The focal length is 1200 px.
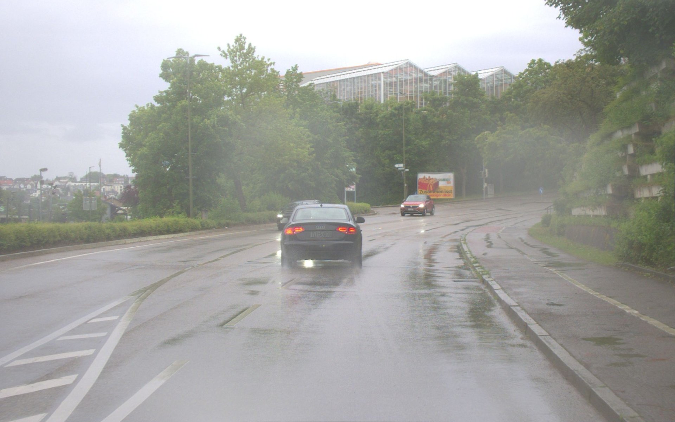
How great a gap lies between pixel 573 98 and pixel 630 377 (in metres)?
41.4

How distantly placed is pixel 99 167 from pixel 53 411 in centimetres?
2269

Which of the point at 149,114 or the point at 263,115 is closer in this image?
the point at 149,114

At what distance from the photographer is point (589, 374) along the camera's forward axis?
9254mm

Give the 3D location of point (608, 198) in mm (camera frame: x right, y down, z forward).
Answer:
(7617, -216, 33561)

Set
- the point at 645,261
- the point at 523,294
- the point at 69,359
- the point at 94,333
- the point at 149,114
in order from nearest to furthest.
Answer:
the point at 69,359
the point at 94,333
the point at 523,294
the point at 645,261
the point at 149,114

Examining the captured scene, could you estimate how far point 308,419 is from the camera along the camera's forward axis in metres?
7.93

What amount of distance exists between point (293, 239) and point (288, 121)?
40509mm

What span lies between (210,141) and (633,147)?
27.9 metres

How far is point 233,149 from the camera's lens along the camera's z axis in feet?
195

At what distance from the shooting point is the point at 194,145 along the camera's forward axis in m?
57.3

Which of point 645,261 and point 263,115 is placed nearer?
point 645,261

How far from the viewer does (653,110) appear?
1289 inches

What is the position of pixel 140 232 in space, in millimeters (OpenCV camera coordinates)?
(-6653, 885, 41042)

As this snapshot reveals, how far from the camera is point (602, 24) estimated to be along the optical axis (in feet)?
113

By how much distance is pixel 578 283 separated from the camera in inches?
736

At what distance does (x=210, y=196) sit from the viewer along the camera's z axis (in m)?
58.3

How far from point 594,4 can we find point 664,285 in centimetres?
1925

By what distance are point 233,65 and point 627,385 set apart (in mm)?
51894

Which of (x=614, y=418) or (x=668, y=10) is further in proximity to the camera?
(x=668, y=10)

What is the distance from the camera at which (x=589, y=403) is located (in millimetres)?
8655

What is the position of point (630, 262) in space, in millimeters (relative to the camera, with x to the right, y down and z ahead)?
(5865, 1091, 23933)

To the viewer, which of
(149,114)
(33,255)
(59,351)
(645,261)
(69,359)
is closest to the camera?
(69,359)
